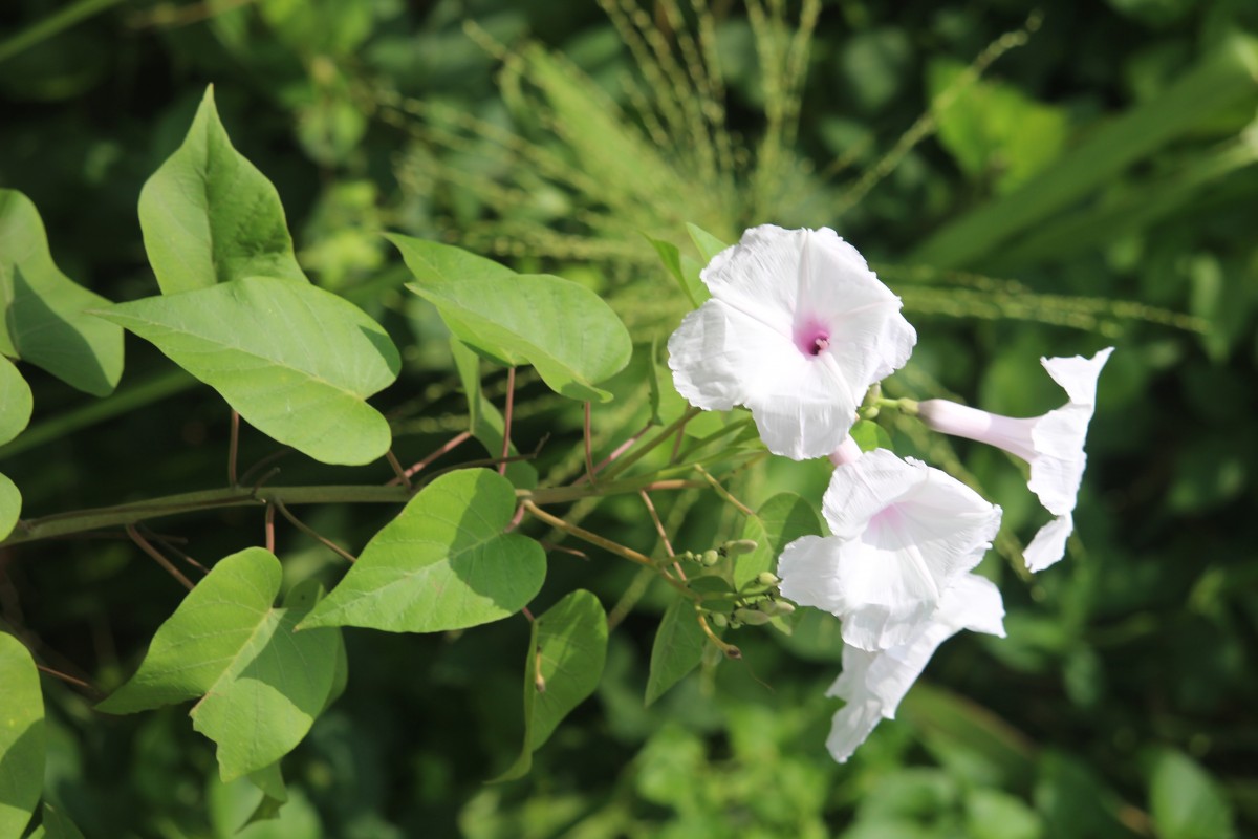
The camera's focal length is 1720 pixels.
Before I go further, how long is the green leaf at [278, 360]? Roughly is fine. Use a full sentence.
The maximum extent of the green leaf at [278, 360] is roughly 3 inches.
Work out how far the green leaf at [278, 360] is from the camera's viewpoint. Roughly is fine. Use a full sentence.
The camera depth at the green leaf at [278, 360] is 20 inches.
